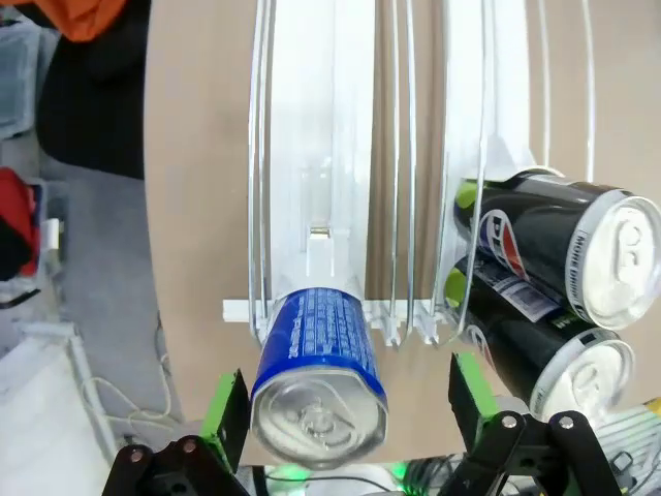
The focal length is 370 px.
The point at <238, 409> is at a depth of 13 centimeters.
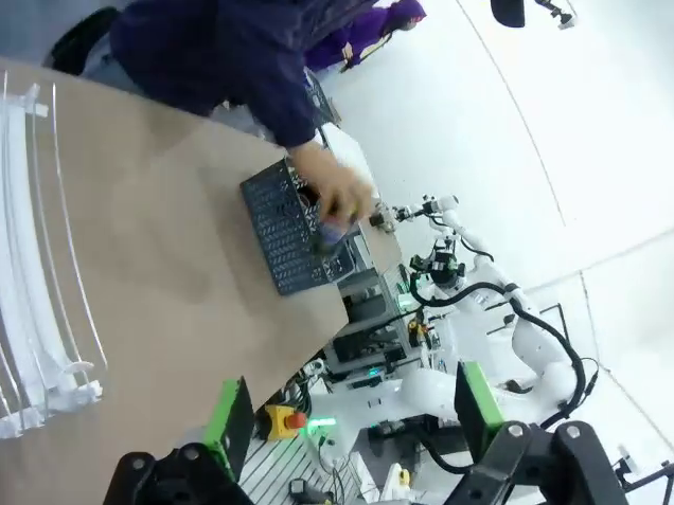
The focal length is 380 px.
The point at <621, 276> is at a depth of 335 centimeters.
